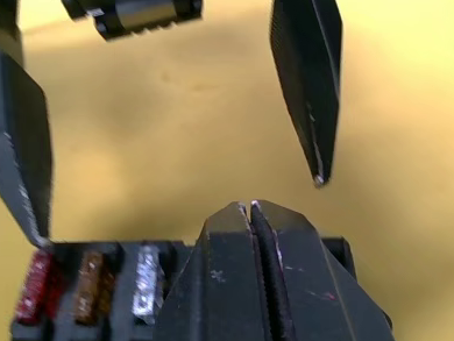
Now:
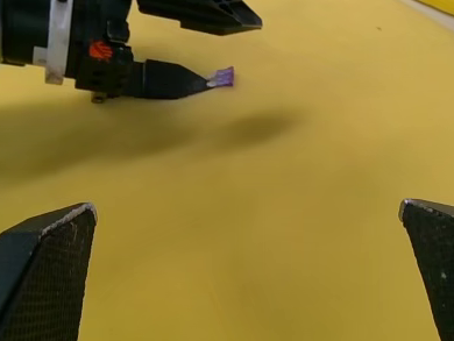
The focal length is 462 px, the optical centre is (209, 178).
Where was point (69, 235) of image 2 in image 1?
on the gripper
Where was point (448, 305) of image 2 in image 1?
on the gripper
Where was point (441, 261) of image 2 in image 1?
on the gripper
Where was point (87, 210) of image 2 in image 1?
on the gripper
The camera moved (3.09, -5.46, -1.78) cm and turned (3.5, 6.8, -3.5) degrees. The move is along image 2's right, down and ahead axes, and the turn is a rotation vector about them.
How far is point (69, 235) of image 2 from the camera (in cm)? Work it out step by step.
Same point in image 1: it moves with the camera, so can't triangulate
Depth by eye ≈ 8.6 cm
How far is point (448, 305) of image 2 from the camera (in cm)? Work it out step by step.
Same point in image 1: it moves with the camera, so can't triangulate
Depth by eye ≈ 8.6 cm
